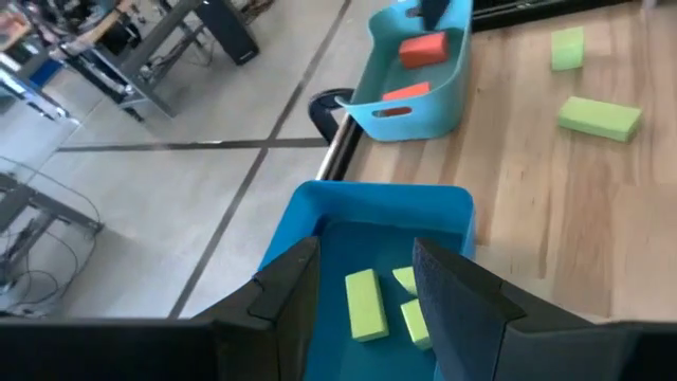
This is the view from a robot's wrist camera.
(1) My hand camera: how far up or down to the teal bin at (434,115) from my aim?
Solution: up: 0.8 cm
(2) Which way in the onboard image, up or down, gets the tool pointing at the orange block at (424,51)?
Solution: up
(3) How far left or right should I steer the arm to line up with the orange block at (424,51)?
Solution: right: 10.4 cm
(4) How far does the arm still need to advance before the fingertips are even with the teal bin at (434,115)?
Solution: 28.7 cm
